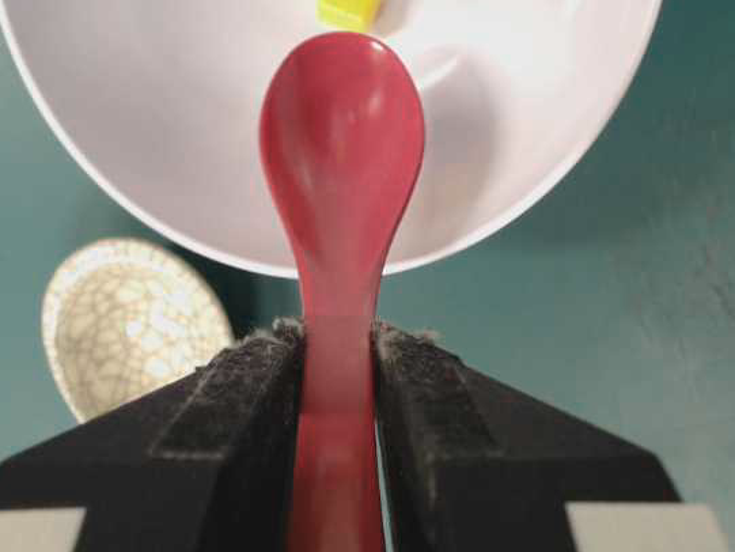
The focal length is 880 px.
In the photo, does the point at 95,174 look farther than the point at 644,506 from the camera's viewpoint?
Yes

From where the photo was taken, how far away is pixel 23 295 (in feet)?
1.011

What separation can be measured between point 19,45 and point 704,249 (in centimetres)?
19.5

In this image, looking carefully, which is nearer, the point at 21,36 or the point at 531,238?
the point at 21,36

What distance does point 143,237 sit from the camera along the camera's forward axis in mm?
287

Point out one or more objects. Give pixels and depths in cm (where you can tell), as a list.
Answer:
- scoop (343, 131)
- bowl (129, 104): 21.9 cm

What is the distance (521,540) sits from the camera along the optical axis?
76 millimetres

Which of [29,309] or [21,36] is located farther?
[29,309]

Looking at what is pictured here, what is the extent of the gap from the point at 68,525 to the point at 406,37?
19.4cm

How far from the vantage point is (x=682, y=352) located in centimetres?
27.6

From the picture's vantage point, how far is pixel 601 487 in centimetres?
8.2

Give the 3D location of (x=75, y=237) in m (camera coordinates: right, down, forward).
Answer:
(-0.098, -0.013, 0.296)

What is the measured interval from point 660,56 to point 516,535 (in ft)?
0.661

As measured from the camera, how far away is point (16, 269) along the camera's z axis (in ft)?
1.000

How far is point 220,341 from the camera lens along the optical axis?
10.46 inches

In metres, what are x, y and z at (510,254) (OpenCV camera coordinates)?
(0.044, -0.006, 0.274)

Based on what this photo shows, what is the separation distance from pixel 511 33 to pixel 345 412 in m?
0.121

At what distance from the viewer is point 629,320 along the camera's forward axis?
0.275m
